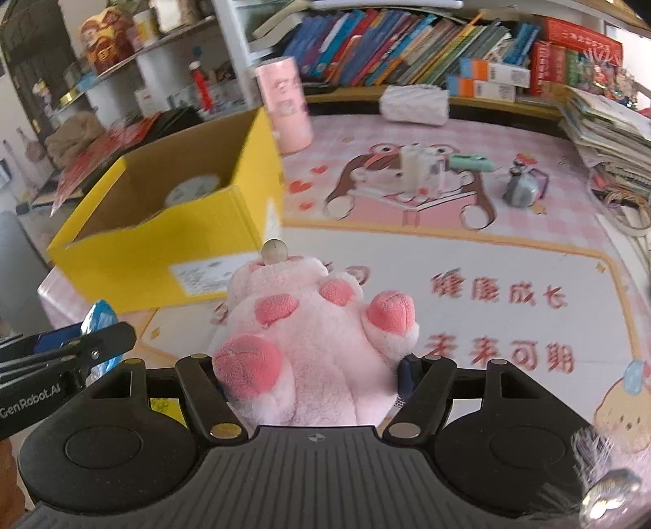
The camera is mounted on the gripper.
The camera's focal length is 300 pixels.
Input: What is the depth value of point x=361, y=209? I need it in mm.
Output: 344
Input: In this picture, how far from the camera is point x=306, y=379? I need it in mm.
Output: 92
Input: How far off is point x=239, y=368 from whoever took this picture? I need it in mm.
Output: 83
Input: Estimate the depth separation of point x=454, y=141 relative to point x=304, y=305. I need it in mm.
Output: 321
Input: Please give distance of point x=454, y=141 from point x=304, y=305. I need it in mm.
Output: 454
